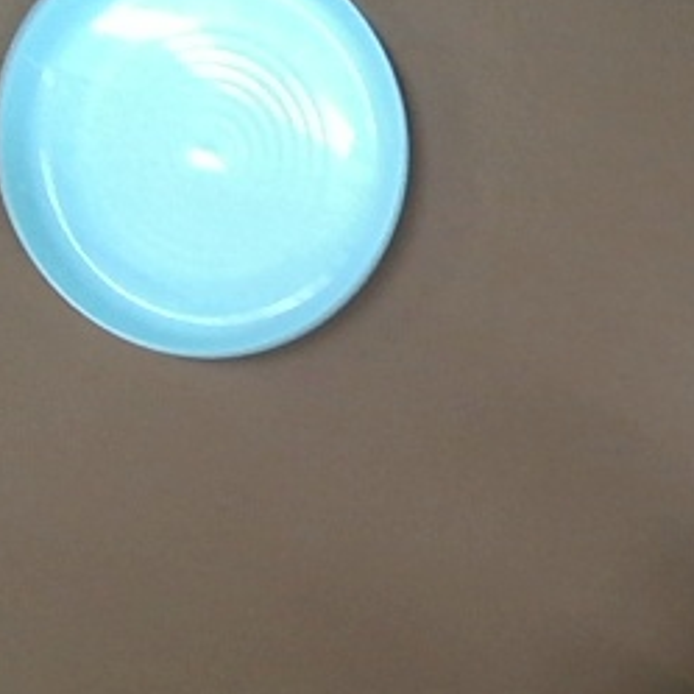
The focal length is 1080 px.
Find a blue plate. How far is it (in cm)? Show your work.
Location: (204, 140)
Endpoints: (33, 10), (370, 279)
Apparent size = √((370 - 33)² + (279 - 10)²) = 431 px
True size ≈ 19.0 cm
Distance from the camera = focal length × true size / apparent size = 1080 × 19.0 / 431 = 47.6 cm
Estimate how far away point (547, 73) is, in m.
0.492
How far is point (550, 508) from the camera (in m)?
0.529
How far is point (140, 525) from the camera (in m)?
0.535
